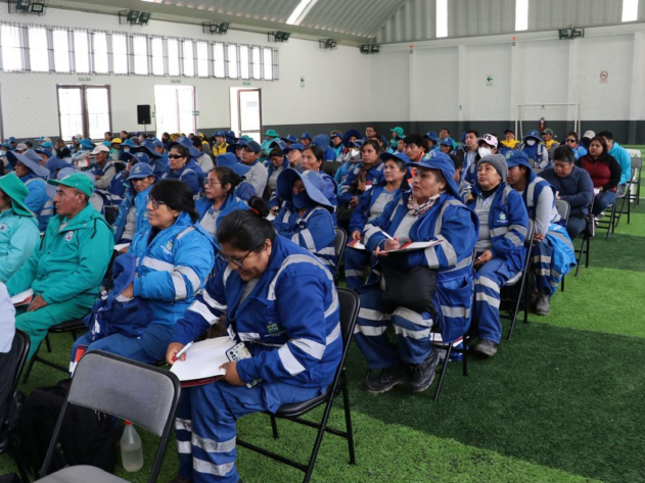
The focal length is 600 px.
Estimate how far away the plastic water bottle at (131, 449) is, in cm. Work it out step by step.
Endpoints: (128, 421), (133, 472)
True size ≈ 27.8 cm
Size in the image = √((133 - 128)² + (472 - 421)²) = 51 px
Distance from the camera = focal length · true size / size in the image = 600 · 27.8 / 51 = 327.1 cm
